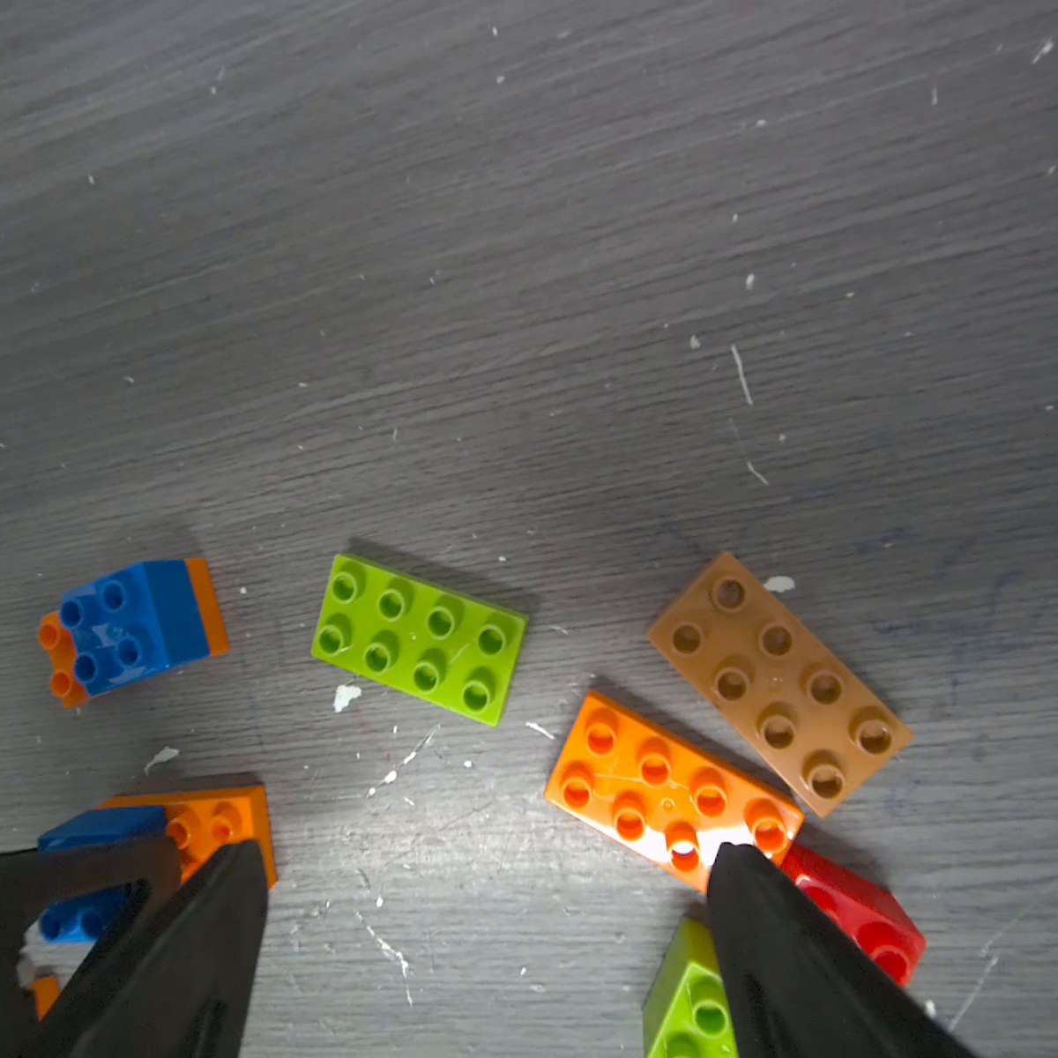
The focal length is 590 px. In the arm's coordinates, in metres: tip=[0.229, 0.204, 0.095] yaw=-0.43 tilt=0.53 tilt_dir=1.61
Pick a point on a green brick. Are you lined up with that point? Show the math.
Green brick: pixel (408, 633)
Going straight down, the gripper lands at: (577, 723)
Gap right in the image ≈ -0.051 m
Gap up in the image ≈ 0.022 m
Image right, in the arm's axes = (cos(yaw), sin(yaw)) = (cos(-0.43), sin(-0.43)) = (0.909, -0.417)
Image up, in the arm's axes = (-sin(yaw), cos(yaw)) = (0.417, 0.909)
Move = gap right × image right + gap up × image up = -0.051 × (0.909, -0.417) + 0.022 × (0.417, 0.909) = (-0.037, 0.041) m
Target = tip + move = (0.229, 0.204) + (-0.037, 0.041) = (0.192, 0.245) m
Distance to move = √((-0.037)² + 0.041²) = 0.055 m
Lined up (within 0.02 m)? 0.055 ≥ 0.02, so no
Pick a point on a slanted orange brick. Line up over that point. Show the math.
Slanted orange brick: pixel (631, 780)
Going straight down, the gripper lands at: (577, 723)
Gap right in the image ≈ 0.015 m
Gap up in the image ≈ -0.014 m
Image right, in the arm's axes = (cos(yaw), sin(yaw)) = (cos(-0.43), sin(-0.43)) = (0.909, -0.417)
Image up, in the arm's axes = (-sin(yaw), cos(yaw)) = (0.417, 0.909)
Move = gap right × image right + gap up × image up = 0.015 × (0.909, -0.417) + (-0.014) × (0.417, 0.909) = (0.008, -0.019) m
Target = tip + move = (0.229, 0.204) + (0.008, -0.019) = (0.237, 0.185) m
Distance to move = √(0.008² + (-0.019)²) = 0.021 m
Lined up before the move (within 0.02 m)? 0.021 ≥ 0.02, so no
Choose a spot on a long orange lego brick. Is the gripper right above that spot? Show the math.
Long orange lego brick: pixel (778, 685)
Going straight down, the gripper lands at: (577, 723)
Gap right in the image ≈ 0.053 m
Gap up in the image ≈ 0.013 m
Image right, in the arm's axes = (cos(yaw), sin(yaw)) = (cos(-0.43), sin(-0.43)) = (0.909, -0.417)
Image up, in the arm's axes = (-sin(yaw), cos(yaw)) = (0.417, 0.909)
Move = gap right × image right + gap up × image up = 0.053 × (0.909, -0.417) + 0.013 × (0.417, 0.909) = (0.054, -0.010) m
Target = tip + move = (0.229, 0.204) + (0.054, -0.010) = (0.283, 0.194) m
Distance to move = √(0.054² + (-0.010)²) = 0.055 m
Lined up (within 0.02 m)? 0.055 ≥ 0.02, so no
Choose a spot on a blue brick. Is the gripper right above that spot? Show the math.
Blue brick: pixel (132, 622)
Going straight down, the gripper lands at: (577, 723)
Gap right in the image ≈ -0.131 m
Gap up in the image ≈ 0.024 m
Image right, in the arm's axes = (cos(yaw), sin(yaw)) = (cos(-0.43), sin(-0.43)) = (0.909, -0.417)
Image up, in the arm's axes = (-sin(yaw), cos(yaw)) = (0.417, 0.909)
Move = gap right × image right + gap up × image up = -0.131 × (0.909, -0.417) + 0.024 × (0.417, 0.909) = (-0.109, 0.076) m
Target = tip + move = (0.229, 0.204) + (-0.109, 0.076) = (0.120, 0.280) m
Distance to move = √((-0.109)² + 0.076²) = 0.133 m
Lined up (within 0.02 m)? 0.133 ≥ 0.02, so no
